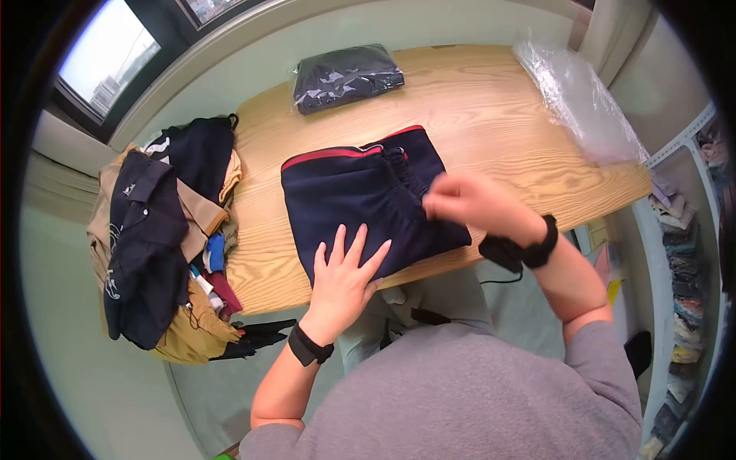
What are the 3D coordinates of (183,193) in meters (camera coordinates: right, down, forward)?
(-0.416, -0.096, 0.362)

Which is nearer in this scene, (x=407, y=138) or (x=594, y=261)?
(x=407, y=138)

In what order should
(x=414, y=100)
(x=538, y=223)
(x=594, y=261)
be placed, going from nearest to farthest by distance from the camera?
1. (x=538, y=223)
2. (x=414, y=100)
3. (x=594, y=261)

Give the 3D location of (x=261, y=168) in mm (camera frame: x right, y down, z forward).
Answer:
(-257, -151, 446)

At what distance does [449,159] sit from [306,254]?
30.1cm

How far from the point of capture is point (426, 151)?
1.236ft

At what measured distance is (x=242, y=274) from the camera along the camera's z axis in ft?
1.29

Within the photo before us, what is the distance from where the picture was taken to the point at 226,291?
0.38 metres

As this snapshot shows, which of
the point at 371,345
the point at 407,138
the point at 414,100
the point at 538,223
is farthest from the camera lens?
the point at 371,345

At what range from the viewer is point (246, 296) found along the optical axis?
0.38 metres

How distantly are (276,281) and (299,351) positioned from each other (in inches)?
6.05

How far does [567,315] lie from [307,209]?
1.367ft

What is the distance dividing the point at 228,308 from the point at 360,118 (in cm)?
47.3

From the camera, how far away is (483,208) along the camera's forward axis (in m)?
0.22

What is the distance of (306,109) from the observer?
1.427 ft

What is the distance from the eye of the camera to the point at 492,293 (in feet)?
3.31

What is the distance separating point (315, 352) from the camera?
0.28 meters

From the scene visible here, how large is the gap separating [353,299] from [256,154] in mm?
402

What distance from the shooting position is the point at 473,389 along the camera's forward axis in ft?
0.59

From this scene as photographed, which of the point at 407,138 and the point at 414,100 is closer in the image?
the point at 407,138

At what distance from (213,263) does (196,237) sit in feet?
0.23

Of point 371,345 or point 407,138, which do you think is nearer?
point 407,138

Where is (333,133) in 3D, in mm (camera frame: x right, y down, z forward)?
(-96, -218, 445)
